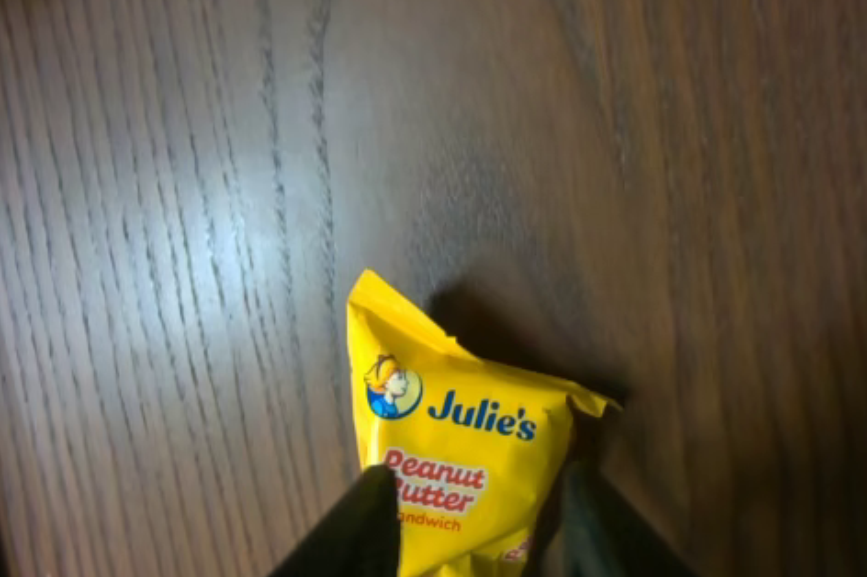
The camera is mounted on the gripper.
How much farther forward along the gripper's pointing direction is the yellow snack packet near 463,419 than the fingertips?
Close to 1.1 inches.

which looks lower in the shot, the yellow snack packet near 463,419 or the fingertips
In the shot, the fingertips appear lower than the yellow snack packet near 463,419.

